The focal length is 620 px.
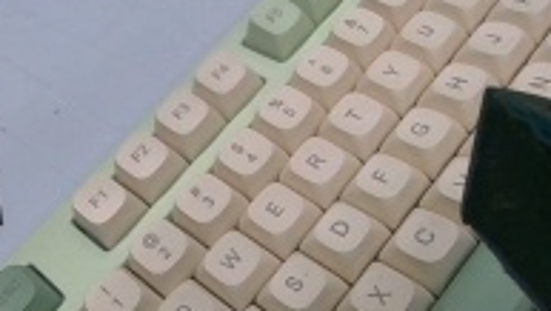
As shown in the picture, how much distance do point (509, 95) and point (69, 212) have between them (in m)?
0.14

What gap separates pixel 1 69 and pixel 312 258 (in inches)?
8.59

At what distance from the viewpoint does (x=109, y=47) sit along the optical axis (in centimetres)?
29.2

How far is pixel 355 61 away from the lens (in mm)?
200

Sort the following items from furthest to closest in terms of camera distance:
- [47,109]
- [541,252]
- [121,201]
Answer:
[47,109]
[121,201]
[541,252]

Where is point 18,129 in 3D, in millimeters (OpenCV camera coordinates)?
(-118, -12, 274)

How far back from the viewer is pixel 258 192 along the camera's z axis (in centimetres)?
18.1

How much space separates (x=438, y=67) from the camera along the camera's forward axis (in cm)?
19.5

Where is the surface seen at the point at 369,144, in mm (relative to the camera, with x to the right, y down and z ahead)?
(26, -3, 182)

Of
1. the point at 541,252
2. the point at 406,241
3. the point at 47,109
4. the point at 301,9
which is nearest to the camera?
the point at 541,252

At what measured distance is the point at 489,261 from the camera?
0.15 metres

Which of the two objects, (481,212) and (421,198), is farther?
(421,198)

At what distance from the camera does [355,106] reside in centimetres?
18.8

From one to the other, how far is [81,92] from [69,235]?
10.6 cm

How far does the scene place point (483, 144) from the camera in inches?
4.01

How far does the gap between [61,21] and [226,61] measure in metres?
0.15

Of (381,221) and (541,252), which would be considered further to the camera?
(381,221)

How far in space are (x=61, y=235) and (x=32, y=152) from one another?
0.09m

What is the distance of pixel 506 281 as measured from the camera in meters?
0.15

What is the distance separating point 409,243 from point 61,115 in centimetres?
17.7

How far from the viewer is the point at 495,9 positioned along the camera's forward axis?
0.658 feet

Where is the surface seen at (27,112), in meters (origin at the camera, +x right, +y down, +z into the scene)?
(-0.117, -0.020, 0.279)

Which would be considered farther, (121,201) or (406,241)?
(121,201)
